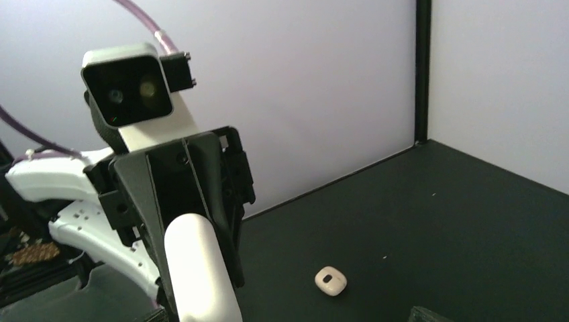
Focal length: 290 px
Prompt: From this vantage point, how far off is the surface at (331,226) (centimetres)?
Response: 66.1 centimetres

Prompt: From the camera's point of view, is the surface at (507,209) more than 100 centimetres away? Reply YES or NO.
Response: NO

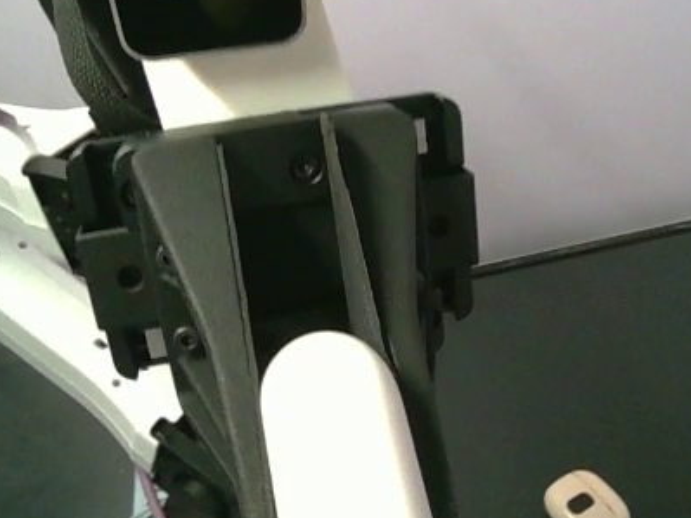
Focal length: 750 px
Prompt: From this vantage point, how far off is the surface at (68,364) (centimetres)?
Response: 44.0 centimetres

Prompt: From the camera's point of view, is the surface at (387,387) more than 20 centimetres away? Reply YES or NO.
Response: NO

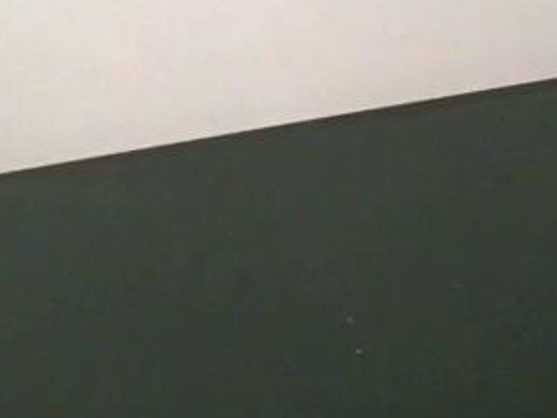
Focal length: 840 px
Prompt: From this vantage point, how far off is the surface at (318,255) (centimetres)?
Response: 51.6 centimetres

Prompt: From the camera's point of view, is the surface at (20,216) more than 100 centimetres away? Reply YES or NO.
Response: NO

